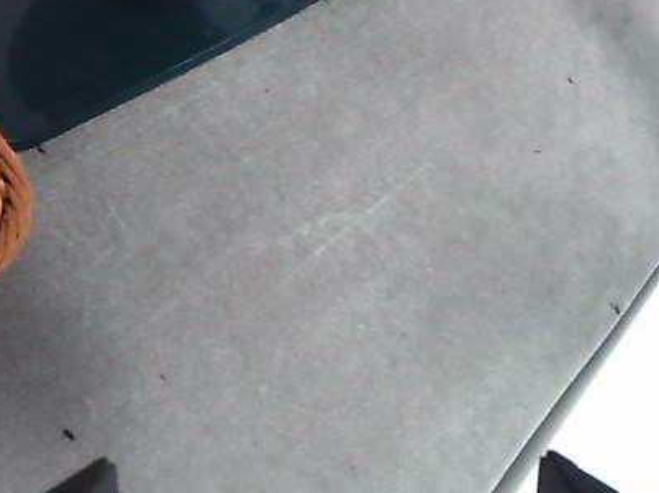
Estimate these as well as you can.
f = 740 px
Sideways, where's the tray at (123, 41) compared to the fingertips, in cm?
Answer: 9.8 cm to the left
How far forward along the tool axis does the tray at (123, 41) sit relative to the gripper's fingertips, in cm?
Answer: approximately 26.6 cm
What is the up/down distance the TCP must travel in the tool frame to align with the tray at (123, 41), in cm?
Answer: 6.1 cm up
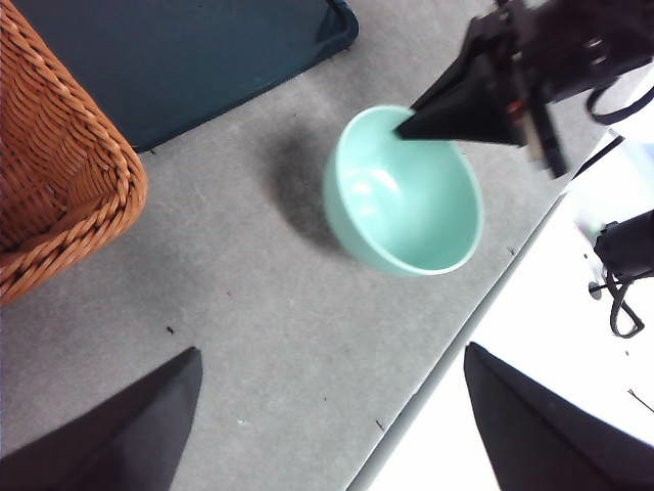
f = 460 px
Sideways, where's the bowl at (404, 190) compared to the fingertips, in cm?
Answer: 5.4 cm to the right
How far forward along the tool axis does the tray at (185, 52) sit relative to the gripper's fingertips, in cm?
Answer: approximately 27.7 cm
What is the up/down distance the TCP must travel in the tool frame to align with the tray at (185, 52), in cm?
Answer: 8.5 cm up
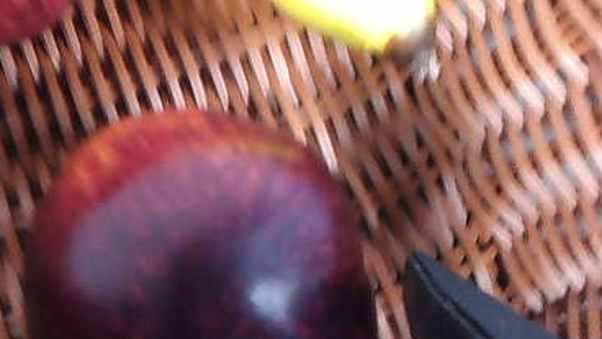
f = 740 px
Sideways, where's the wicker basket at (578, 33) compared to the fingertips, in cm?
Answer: 6.9 cm to the right
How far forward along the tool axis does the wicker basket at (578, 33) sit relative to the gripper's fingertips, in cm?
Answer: approximately 2.9 cm
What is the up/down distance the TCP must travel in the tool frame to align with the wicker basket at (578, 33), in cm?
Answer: 3.4 cm up
